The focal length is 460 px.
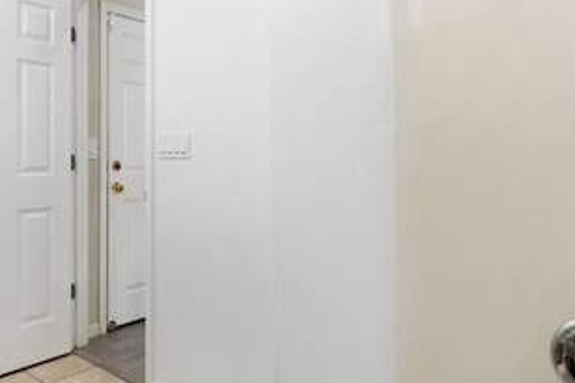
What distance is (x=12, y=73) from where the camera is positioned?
1789mm

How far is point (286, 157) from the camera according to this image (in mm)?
1313

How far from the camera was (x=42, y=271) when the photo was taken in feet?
7.18

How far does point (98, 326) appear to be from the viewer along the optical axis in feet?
8.87

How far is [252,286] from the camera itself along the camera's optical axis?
5.77ft

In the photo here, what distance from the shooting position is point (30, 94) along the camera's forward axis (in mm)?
1825

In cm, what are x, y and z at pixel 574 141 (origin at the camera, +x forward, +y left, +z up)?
(83, -47, 9)

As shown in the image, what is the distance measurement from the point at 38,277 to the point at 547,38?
2254mm

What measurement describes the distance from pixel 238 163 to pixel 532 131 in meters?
1.11

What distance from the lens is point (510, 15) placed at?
33.9 inches

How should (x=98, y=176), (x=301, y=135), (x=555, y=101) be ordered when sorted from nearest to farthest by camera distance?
(x=555, y=101)
(x=301, y=135)
(x=98, y=176)

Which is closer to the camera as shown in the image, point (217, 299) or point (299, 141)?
point (299, 141)

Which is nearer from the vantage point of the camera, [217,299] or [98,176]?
[217,299]

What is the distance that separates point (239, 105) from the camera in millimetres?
1746

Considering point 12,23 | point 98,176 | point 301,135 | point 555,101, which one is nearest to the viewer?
point 555,101

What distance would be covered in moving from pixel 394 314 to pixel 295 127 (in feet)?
1.77

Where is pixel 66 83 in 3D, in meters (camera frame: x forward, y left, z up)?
(2.04, 1.06, 0.52)

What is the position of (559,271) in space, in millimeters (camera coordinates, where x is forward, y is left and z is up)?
(855, -456, -131)

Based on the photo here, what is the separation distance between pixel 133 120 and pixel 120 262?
0.91 metres

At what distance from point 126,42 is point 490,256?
8.40ft

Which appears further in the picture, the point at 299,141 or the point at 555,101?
the point at 299,141

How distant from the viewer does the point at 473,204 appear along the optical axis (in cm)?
92

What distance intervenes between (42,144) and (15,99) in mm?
234
